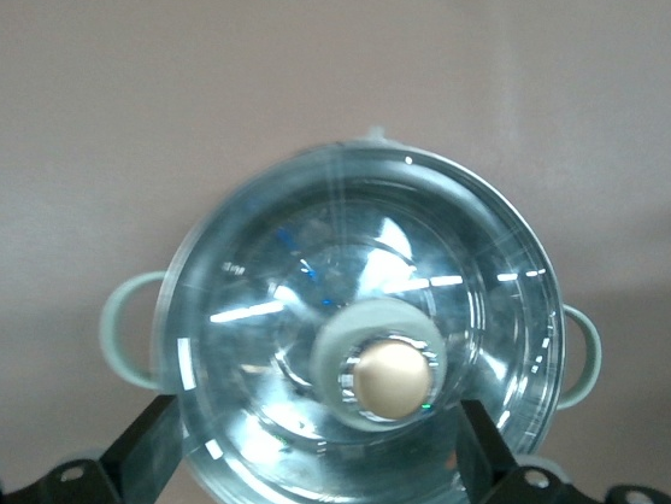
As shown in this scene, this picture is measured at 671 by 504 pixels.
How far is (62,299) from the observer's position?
39.0cm

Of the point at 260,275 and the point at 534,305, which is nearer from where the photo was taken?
the point at 534,305

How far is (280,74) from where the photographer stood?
398mm

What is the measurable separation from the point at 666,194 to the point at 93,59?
52.5 centimetres

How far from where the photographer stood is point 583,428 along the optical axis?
1.402ft

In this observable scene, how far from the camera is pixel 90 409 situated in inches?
15.52

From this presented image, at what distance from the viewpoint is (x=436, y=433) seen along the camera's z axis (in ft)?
1.007

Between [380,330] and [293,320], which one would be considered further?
[293,320]

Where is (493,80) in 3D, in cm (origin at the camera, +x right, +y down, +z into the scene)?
(14.2, -15.4, 41.2)

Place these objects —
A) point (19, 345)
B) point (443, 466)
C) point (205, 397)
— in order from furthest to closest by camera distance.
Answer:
point (19, 345), point (443, 466), point (205, 397)

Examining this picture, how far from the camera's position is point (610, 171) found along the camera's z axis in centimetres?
42.3

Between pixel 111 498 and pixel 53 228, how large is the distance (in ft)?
1.165

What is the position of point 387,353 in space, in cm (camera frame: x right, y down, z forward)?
(2.4, 4.7, 21.7)

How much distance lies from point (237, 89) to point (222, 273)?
7.42 inches

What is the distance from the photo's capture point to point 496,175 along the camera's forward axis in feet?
1.360

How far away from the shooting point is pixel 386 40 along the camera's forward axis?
404mm

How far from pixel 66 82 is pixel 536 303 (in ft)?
1.305

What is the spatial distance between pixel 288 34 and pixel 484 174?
21.0 centimetres

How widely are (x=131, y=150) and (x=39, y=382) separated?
20.7 centimetres

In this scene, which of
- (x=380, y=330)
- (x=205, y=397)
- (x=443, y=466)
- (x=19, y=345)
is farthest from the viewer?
(x=19, y=345)

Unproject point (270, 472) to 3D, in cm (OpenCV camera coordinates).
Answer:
(-4.0, 13.4, 28.6)

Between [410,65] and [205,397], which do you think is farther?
[410,65]

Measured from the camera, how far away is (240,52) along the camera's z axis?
0.395 m
